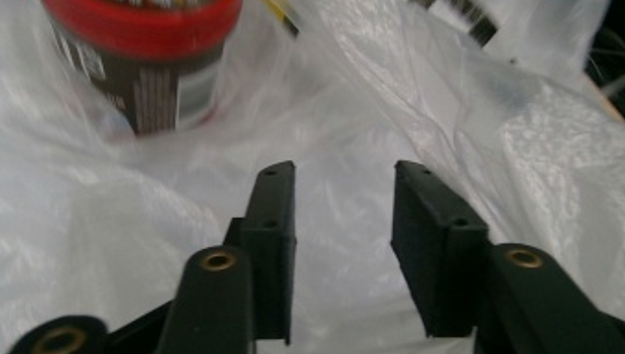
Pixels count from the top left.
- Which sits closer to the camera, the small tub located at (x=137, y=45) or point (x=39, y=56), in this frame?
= small tub located at (x=137, y=45)
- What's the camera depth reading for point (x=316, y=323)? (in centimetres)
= 16.6
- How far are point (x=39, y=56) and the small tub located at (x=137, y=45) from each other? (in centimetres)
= 7.6
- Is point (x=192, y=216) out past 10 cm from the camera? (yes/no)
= yes
